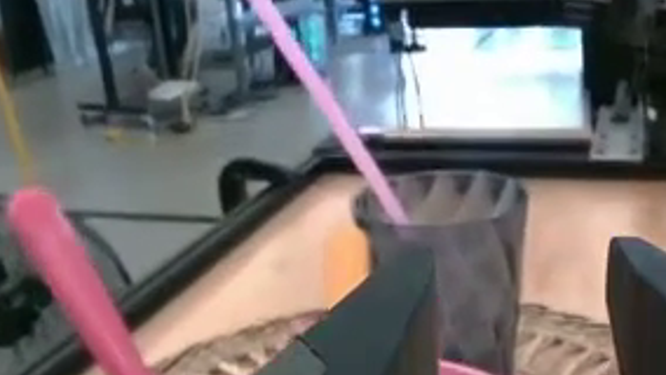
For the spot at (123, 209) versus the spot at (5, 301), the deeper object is the spot at (123, 209).
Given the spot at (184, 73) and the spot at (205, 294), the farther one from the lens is the spot at (184, 73).
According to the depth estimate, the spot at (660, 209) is 621 mm from the camera.
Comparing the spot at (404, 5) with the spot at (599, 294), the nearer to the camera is the spot at (599, 294).
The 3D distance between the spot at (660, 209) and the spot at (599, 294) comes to 161 mm.
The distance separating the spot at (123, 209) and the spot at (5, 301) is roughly 1650 mm.
